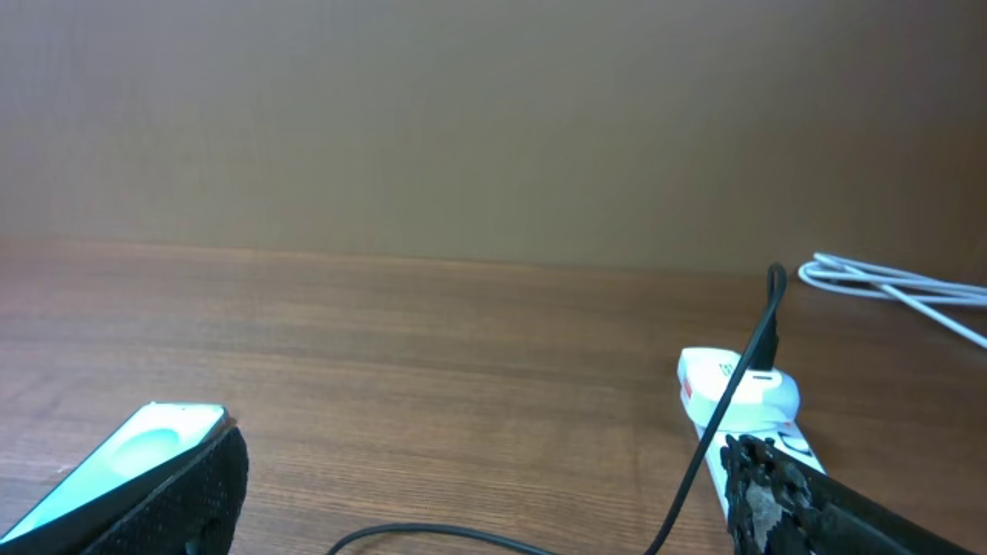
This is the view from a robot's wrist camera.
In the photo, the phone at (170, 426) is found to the left of the gripper.
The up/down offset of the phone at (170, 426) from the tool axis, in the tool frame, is 0.17 m down.
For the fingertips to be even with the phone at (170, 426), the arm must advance 0.20 m.
